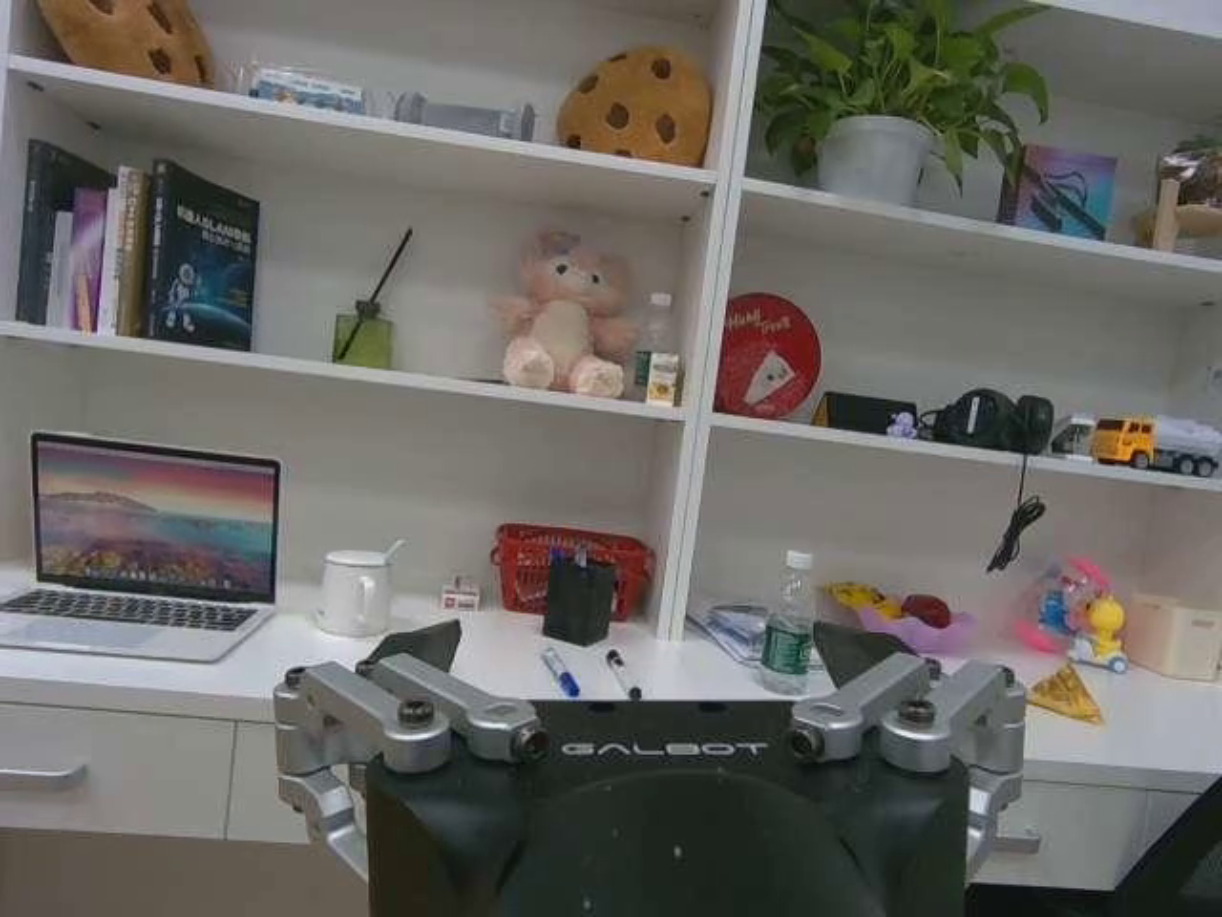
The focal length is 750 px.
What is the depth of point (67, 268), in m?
1.027
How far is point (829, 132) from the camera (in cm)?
109.5
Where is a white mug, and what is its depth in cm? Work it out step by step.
Position in the image: (354, 610)
Endpoints: (353, 551), (353, 635)
Apparent size = 635 − 551 = 84 px
Physical size ≈ 10.3 cm
Depth = focal length × physical size ÷ apparent size = 750 × 10.3 ÷ 84 = 92.0 cm
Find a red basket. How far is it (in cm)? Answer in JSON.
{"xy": [524, 545], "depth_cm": 110.9}
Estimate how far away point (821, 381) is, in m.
1.319
